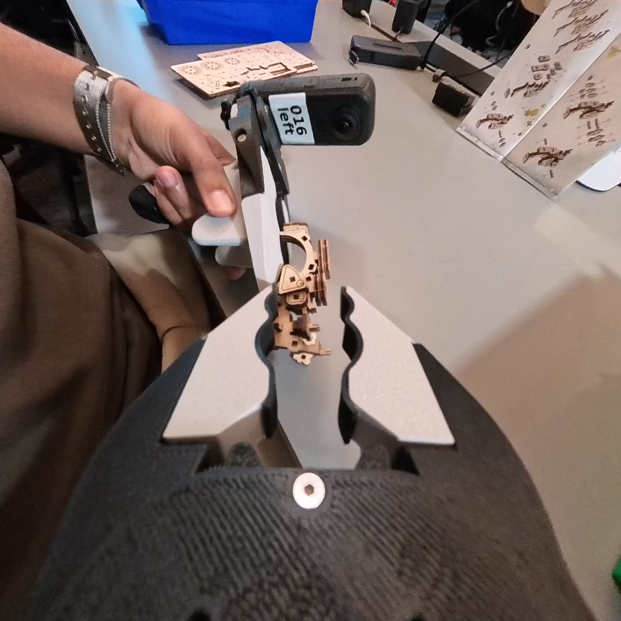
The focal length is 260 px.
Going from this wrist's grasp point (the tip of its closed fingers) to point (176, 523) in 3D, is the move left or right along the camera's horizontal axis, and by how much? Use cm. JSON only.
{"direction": "left", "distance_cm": 2.3}

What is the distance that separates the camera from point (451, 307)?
23.8cm

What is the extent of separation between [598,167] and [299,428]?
0.582 metres

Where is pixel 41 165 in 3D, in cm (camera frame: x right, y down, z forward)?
(-114.1, -61.4, 110.4)

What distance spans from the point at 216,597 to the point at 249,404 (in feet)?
0.118

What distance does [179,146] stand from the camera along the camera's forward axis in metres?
0.177

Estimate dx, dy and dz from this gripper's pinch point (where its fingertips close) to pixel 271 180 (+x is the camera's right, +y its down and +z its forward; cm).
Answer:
(-2.7, -7.4, 2.5)

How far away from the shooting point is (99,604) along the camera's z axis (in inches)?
1.48

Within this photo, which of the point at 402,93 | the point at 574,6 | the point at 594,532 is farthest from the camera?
the point at 402,93

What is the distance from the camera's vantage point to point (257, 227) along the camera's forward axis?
155 millimetres

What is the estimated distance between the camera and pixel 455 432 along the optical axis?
6.4 cm

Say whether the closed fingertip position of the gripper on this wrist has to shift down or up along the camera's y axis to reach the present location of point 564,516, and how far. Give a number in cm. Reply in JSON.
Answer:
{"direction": "down", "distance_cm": 14.7}

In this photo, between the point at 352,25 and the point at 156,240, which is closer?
the point at 156,240

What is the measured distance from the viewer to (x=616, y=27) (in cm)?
28.1

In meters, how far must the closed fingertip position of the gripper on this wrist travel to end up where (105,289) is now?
0.174

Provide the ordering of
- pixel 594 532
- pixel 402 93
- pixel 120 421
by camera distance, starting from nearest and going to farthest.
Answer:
pixel 120 421 < pixel 594 532 < pixel 402 93

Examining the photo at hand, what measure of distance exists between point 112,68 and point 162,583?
1.876 ft

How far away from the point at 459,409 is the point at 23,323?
221 mm

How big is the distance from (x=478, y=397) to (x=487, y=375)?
22mm

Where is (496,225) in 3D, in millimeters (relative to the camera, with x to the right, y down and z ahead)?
(218, -100, 305)

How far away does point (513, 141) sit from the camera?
361 millimetres

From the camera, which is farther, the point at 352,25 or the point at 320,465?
the point at 352,25

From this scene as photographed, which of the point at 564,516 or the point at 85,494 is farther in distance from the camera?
the point at 564,516

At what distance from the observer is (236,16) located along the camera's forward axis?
43.3 centimetres

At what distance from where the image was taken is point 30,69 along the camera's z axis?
0.638 feet

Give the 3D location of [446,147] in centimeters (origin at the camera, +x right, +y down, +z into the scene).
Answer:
(19.8, -23.8, 37.9)

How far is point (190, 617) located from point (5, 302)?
18.8 centimetres
